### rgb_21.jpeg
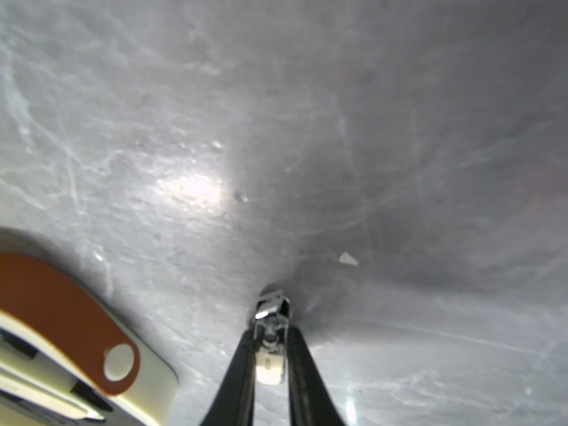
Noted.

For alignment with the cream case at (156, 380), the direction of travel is left.
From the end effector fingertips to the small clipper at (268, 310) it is 2.2 centimetres.
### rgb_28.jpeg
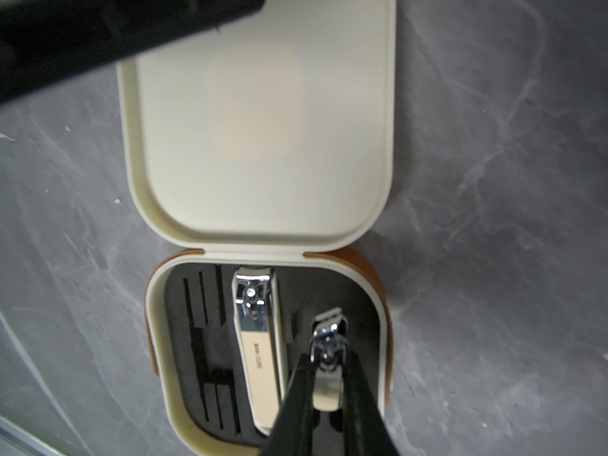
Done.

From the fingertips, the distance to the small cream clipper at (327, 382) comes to 1.1 centimetres.
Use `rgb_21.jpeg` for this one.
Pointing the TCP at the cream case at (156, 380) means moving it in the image down.
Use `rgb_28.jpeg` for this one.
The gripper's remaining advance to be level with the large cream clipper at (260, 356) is 1.5 centimetres.
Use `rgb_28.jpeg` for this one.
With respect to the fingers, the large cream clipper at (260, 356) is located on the left.
